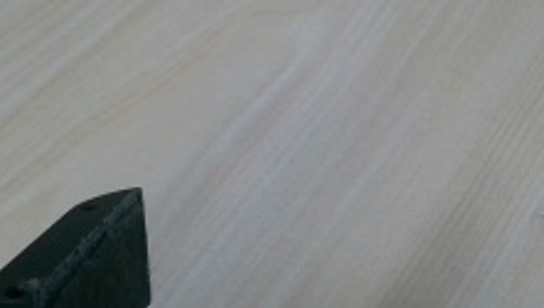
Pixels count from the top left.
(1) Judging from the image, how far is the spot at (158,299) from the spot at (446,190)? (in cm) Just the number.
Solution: 8.7
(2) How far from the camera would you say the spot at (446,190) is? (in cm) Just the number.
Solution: 15.4
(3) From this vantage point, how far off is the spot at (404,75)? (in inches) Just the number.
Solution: 6.9
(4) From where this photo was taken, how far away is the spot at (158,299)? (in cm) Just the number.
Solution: 14.4
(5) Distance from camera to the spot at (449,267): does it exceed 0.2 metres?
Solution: No.
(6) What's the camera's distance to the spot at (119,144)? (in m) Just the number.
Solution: 0.170
